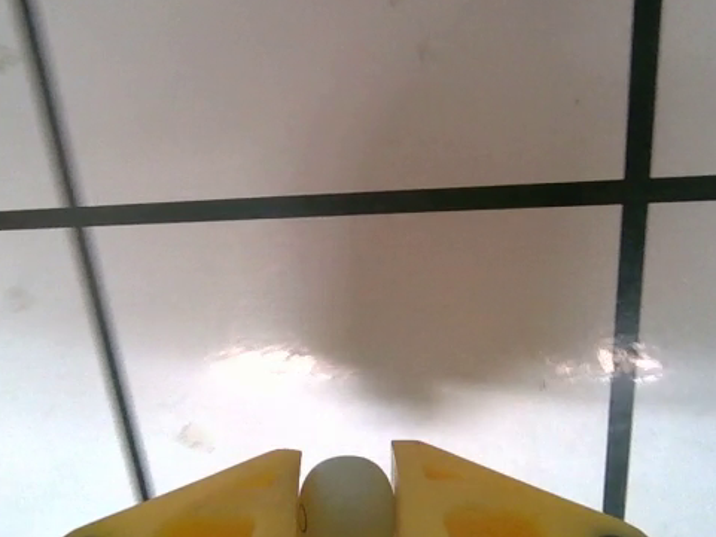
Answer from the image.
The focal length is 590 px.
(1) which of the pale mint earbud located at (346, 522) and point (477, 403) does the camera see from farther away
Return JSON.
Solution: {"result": "point (477, 403)"}
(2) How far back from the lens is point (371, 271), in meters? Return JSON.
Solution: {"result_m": 0.105}
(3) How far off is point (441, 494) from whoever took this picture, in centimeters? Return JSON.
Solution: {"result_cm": 7.4}
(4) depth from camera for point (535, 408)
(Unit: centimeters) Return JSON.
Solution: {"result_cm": 10.9}
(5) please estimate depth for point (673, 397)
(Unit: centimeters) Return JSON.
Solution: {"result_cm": 10.3}
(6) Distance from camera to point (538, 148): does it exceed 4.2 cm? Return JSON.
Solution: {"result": true}
